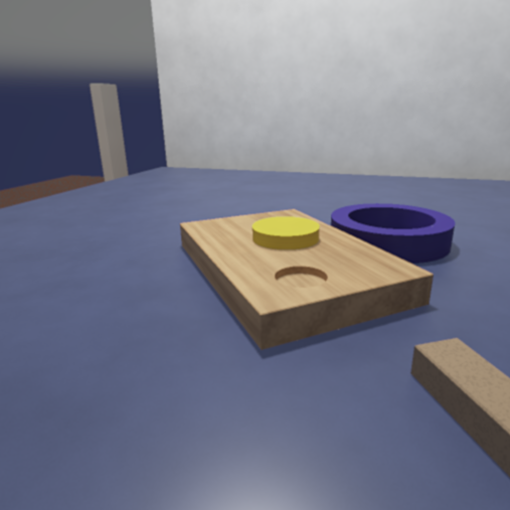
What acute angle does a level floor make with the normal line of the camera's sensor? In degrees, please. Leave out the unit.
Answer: 21
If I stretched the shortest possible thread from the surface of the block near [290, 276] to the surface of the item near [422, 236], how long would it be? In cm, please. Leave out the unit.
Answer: 0.5
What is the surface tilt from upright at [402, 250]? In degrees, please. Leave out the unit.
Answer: 0
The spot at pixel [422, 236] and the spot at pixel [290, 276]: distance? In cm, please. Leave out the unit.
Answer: 12.2
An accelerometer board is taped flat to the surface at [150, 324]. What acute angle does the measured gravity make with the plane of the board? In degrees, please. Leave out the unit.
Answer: 90
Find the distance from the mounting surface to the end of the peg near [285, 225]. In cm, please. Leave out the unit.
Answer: 1.1
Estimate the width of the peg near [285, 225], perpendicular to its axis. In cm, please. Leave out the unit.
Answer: 5.2
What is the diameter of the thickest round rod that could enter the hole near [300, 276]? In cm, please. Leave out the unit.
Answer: 3.3
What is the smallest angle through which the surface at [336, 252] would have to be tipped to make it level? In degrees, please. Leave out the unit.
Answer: 0
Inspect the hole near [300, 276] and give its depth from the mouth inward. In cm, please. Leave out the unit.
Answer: 0.6
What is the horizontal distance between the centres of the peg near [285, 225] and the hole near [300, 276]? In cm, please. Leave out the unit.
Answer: 7.3
